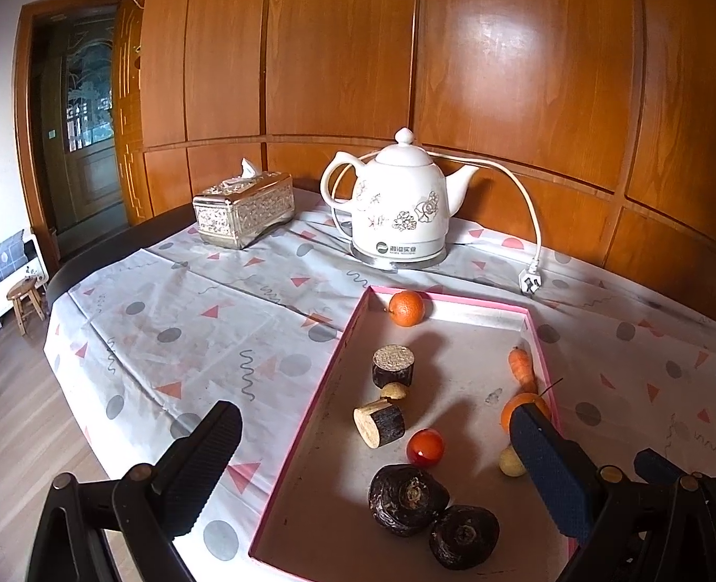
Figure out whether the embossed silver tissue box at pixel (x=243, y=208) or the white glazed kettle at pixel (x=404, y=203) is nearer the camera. white glazed kettle
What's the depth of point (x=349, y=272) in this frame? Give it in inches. 17.0
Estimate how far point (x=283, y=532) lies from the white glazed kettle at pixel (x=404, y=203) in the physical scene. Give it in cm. 38.9
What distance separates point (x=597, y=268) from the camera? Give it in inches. 17.3
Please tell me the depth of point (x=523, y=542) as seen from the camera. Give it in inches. 5.6
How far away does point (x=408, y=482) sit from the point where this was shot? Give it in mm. 167
